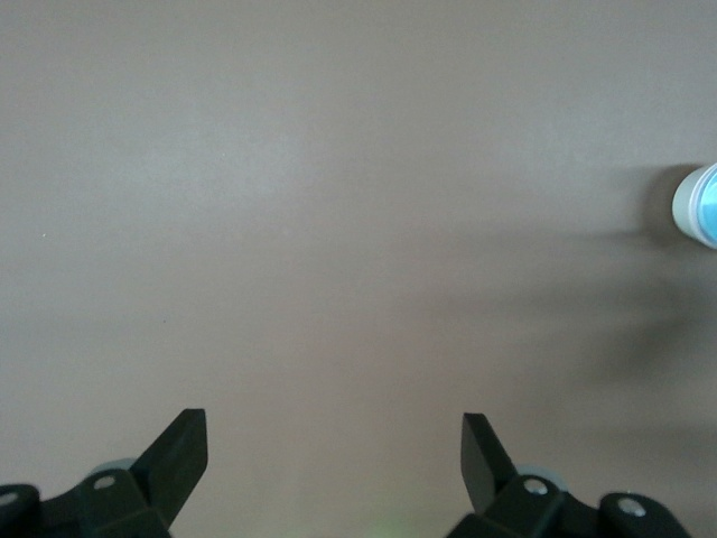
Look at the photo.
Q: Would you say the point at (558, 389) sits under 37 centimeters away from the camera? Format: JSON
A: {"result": false}
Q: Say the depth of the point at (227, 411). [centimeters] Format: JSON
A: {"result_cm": 65.6}
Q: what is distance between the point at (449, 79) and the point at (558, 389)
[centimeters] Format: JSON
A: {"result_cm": 47.2}
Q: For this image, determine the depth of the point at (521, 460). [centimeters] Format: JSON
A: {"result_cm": 66.2}
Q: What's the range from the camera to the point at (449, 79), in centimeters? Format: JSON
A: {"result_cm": 57.8}
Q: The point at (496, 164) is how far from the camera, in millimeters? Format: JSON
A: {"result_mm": 595}
